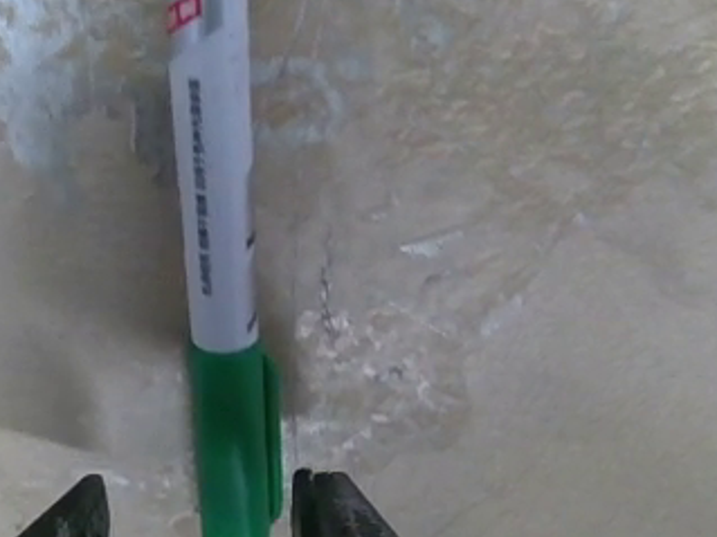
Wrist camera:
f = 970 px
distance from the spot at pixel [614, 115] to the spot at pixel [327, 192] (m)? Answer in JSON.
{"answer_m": 0.04}

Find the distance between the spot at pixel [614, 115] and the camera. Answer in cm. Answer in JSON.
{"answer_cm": 15}

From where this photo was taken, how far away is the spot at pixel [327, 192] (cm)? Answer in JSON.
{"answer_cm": 14}

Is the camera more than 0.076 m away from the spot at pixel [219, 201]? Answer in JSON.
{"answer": true}

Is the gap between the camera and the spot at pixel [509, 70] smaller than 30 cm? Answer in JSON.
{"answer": true}

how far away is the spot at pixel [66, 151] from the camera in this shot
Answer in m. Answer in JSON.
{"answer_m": 0.13}

